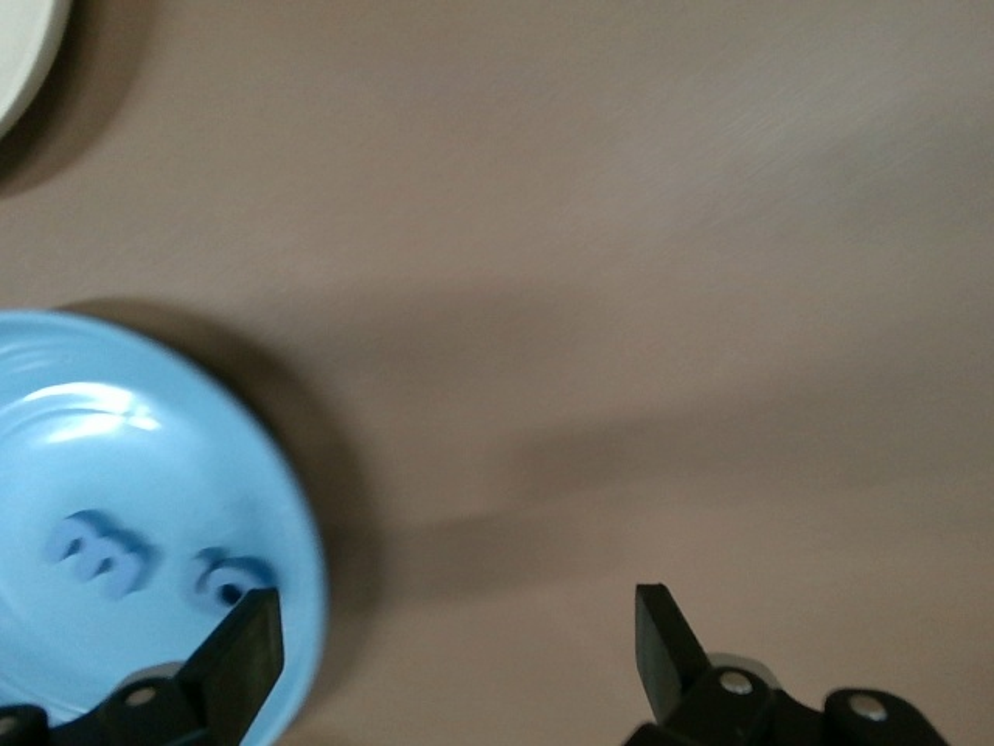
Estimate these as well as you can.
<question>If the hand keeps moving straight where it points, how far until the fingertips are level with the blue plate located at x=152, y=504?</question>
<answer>7.0 cm from the fingertips.</answer>
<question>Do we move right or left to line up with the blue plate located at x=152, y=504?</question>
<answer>Left, judging by the image.</answer>
